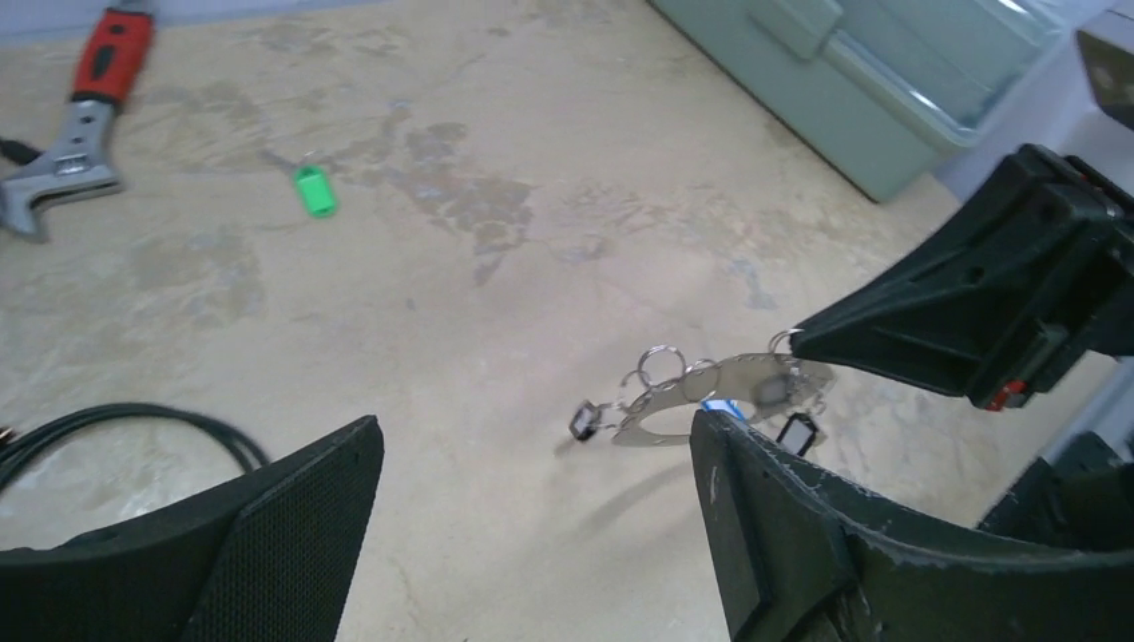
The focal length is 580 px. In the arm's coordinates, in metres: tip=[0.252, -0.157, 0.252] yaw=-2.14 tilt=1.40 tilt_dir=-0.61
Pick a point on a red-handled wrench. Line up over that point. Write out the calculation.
Red-handled wrench: at (72, 174)
Spot straight below the gripper: (464, 569)
Offset right in the picture ≈ -0.289 m
Offset up in the picture ≈ 0.233 m
Picture right, in the arm's axes = (cos(yaw), sin(yaw)) = (cos(-2.14), sin(-2.14)) = (-0.539, -0.842)
Picture up, in the arm's axes = (-sin(yaw), cos(yaw)) = (0.842, -0.539)
Move = offset right × picture right + offset up × picture up = -0.289 × (-0.539, -0.842) + 0.233 × (0.842, -0.539) = (0.352, 0.118) m
New position = tip + move = (0.252, -0.157) + (0.352, 0.118) = (0.604, -0.039) m
Length of the move = √(0.352² + 0.118²) = 0.371 m
Lined up before the move (within 0.02 m)? 0.371 ≥ 0.02, so no
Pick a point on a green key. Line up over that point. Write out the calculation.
Green key: at (313, 186)
Spot straight below the gripper: (464, 569)
Offset right in the picture ≈ -0.143 m
Offset up in the picture ≈ 0.267 m
Picture right, in the arm's axes = (cos(yaw), sin(yaw)) = (cos(-2.14), sin(-2.14)) = (-0.539, -0.842)
Picture up, in the arm's axes = (-sin(yaw), cos(yaw)) = (0.842, -0.539)
Move = offset right × picture right + offset up × picture up = -0.143 × (-0.539, -0.842) + 0.267 × (0.842, -0.539) = (0.302, -0.024) m
New position = tip + move = (0.252, -0.157) + (0.302, -0.024) = (0.554, -0.181) m
Length of the move = √(0.302² + (-0.024)²) = 0.303 m
Lined up before the move (within 0.02 m)? 0.303 ≥ 0.02, so no
